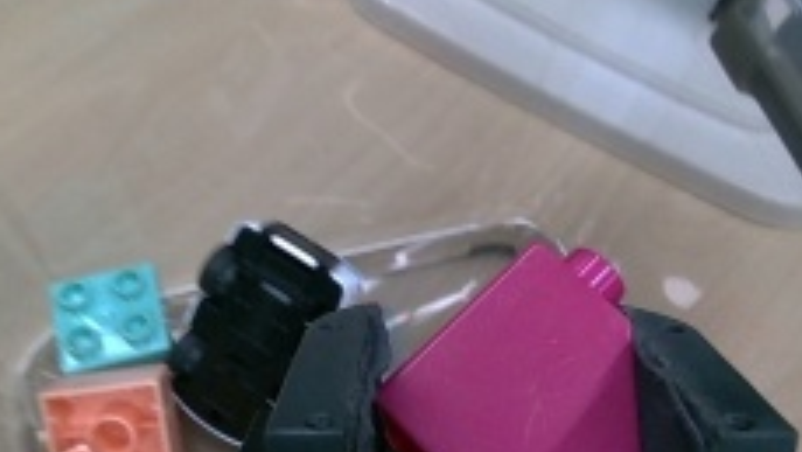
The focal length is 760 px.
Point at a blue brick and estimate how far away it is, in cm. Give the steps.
Position in the image: (106, 303)
Edge pixels: (53, 331), (163, 309)
Apparent size = sqrt((163 - 53)^2 + (331 - 309)^2) = 112 px
Real size ≈ 3.3 cm
Distance from the camera = focal length * real size / apparent size = 760 * 3.3 / 112 = 22.4 cm
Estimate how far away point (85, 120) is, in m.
0.29
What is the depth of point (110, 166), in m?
0.28
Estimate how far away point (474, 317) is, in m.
0.11
